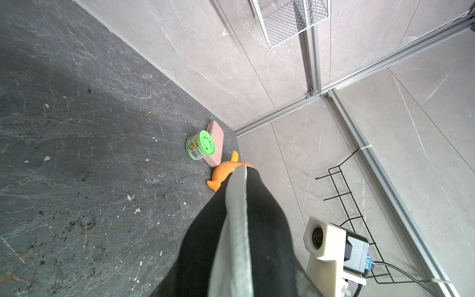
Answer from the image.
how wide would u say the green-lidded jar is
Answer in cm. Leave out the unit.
8.0
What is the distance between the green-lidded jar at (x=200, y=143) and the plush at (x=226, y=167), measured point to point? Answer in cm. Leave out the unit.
13.2
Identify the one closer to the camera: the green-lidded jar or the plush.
green-lidded jar
